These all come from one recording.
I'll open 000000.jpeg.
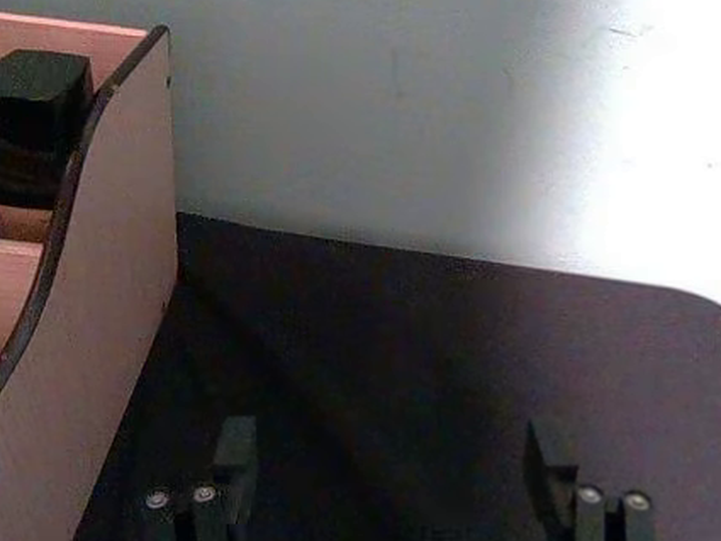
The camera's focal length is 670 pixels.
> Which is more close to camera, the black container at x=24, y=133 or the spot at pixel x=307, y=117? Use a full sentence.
Of the two, the black container at x=24, y=133 and the spot at pixel x=307, y=117, the one nearest the camera is the black container at x=24, y=133.
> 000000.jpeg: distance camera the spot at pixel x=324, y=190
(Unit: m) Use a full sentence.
Relative to the camera, the spot at pixel x=324, y=190 sits at a depth of 0.403 m.
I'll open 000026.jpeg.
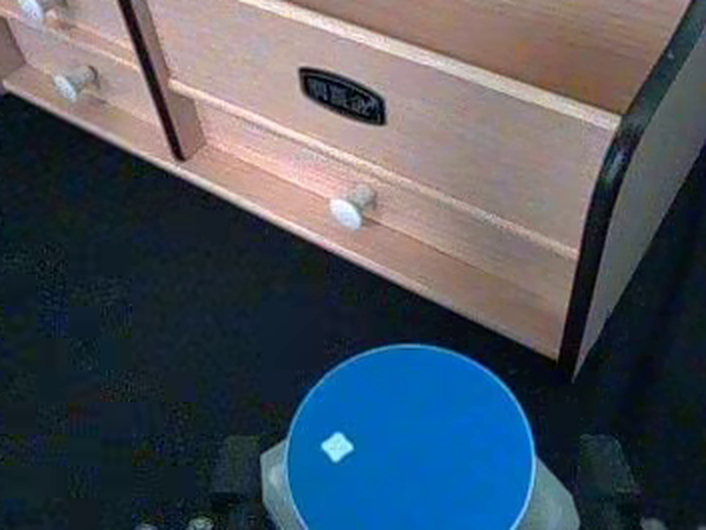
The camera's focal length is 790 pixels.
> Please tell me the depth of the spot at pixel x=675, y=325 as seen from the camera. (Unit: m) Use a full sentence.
The camera is separated from the spot at pixel x=675, y=325 by 0.246 m.
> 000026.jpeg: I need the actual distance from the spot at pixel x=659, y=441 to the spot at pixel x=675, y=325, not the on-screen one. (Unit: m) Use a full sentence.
A string stretched from the spot at pixel x=659, y=441 to the spot at pixel x=675, y=325 would measure 0.041 m.
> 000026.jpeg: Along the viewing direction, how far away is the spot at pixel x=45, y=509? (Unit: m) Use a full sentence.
The camera is separated from the spot at pixel x=45, y=509 by 0.232 m.
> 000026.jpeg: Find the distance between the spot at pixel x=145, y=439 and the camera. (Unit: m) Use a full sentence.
The camera is separated from the spot at pixel x=145, y=439 by 0.242 m.
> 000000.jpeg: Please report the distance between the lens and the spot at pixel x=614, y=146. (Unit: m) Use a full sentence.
The camera sees the spot at pixel x=614, y=146 at a depth of 0.374 m.
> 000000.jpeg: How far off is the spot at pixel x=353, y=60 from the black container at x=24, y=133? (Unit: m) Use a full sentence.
The black container at x=24, y=133 and the spot at pixel x=353, y=60 are 0.194 m apart.
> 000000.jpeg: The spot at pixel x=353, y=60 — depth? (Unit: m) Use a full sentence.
Relative to the camera, the spot at pixel x=353, y=60 sits at a depth of 0.352 m.
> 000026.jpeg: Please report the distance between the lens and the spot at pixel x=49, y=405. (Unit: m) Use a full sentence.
The distance from the camera to the spot at pixel x=49, y=405 comes out to 0.252 m.
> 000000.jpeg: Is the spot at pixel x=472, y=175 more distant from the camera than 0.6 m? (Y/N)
N
